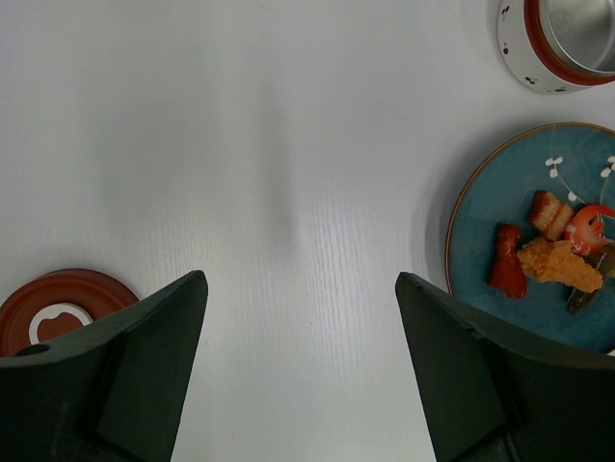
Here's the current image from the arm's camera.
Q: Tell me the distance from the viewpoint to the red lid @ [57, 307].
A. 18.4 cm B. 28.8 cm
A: B
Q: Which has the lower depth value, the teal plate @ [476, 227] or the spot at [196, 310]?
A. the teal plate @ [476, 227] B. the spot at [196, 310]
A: B
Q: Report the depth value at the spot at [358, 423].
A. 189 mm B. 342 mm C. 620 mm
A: B
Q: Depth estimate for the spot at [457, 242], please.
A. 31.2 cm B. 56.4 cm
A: A
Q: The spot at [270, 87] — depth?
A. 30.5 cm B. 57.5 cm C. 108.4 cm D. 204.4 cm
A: A
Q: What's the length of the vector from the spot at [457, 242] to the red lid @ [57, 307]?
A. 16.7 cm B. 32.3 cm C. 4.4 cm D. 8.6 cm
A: B
